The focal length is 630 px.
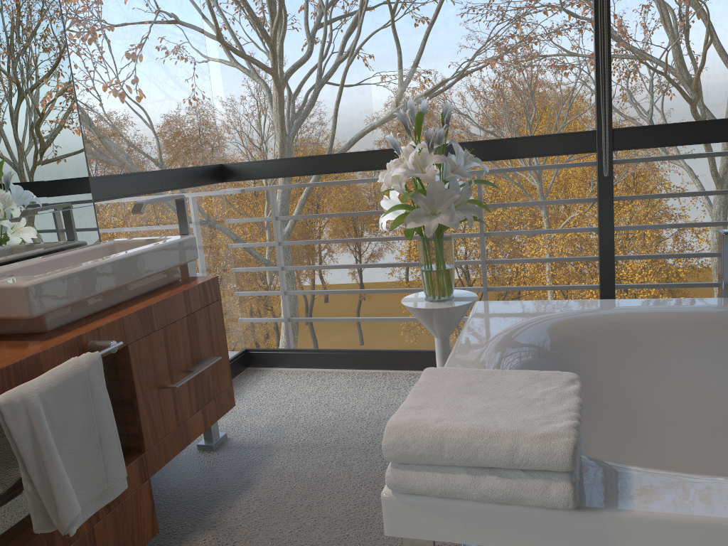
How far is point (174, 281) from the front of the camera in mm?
2137

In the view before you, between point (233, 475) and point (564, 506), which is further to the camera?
point (233, 475)

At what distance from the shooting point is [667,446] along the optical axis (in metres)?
1.90

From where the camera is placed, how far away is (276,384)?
10.2 ft

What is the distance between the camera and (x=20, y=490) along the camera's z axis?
1439 millimetres

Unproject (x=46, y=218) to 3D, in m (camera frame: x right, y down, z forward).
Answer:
(-1.04, -0.16, 2.07)

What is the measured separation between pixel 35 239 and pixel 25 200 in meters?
0.13

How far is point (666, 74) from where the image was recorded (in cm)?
1212

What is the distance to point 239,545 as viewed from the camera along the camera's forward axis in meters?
1.83

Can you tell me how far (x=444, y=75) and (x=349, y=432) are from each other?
313 cm

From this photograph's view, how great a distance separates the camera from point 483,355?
1.74 metres

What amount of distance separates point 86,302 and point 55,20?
3.43ft

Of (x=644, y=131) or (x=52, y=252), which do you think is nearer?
(x=52, y=252)

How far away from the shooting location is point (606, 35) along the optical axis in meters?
2.54

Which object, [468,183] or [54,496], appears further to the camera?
[468,183]

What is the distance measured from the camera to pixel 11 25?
6.36 ft

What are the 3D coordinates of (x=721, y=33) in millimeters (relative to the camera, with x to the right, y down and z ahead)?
(2220, -1445, 3910)

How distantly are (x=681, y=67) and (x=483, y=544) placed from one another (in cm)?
1353

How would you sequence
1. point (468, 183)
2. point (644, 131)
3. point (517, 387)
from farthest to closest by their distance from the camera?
point (644, 131) > point (468, 183) > point (517, 387)

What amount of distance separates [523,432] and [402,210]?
1586 millimetres

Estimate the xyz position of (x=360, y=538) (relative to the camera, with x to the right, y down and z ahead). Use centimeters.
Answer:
(-1, 78, 181)

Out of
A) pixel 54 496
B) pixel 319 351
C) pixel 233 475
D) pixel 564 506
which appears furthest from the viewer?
pixel 319 351

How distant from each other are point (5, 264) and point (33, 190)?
25cm
